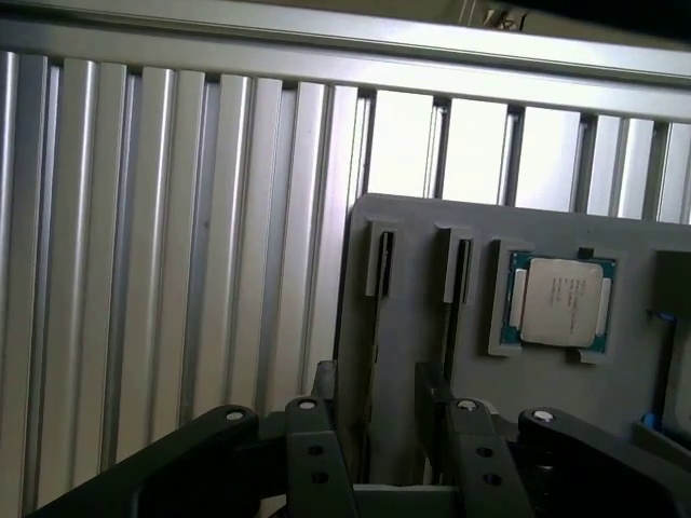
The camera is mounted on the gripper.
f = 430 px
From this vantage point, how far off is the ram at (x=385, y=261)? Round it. 20 cm
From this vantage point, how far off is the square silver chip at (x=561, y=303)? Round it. 21 cm
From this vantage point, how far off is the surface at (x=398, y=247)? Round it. 20 cm
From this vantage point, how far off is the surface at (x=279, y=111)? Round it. 22 cm
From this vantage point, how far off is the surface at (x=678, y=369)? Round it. 21 cm
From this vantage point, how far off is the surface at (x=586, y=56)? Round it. 22 cm
